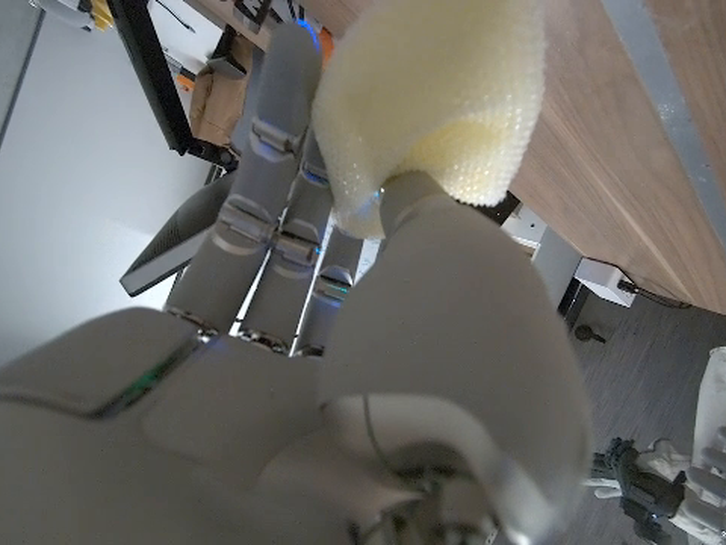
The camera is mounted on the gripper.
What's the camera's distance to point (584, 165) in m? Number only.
0.36

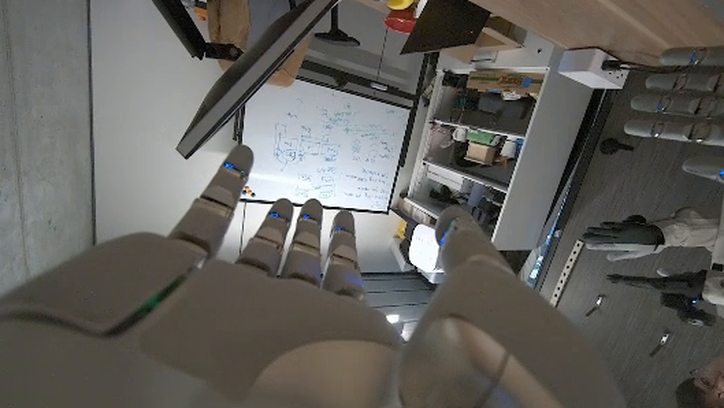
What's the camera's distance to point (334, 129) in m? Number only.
2.07

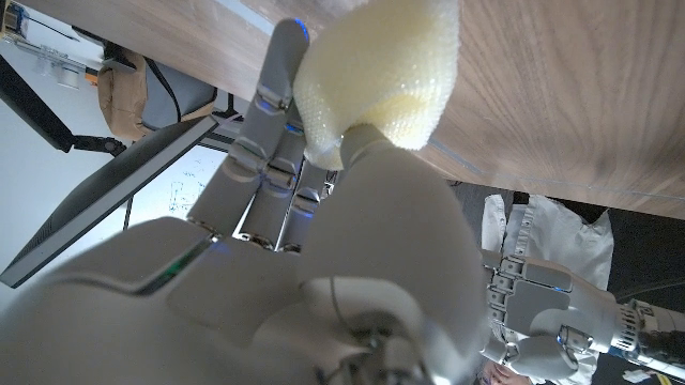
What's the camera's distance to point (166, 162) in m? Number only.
0.42

